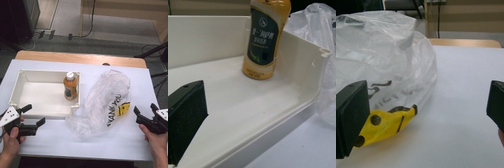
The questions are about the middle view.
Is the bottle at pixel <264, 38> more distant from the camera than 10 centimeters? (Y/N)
Y
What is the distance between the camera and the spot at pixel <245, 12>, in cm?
177.5 centimeters
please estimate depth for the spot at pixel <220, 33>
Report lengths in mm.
289 millimeters
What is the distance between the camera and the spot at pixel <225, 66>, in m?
0.297 meters
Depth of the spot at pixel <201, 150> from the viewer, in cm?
15.9 centimeters
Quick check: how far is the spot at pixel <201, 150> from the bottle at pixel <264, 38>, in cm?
17.3 centimeters
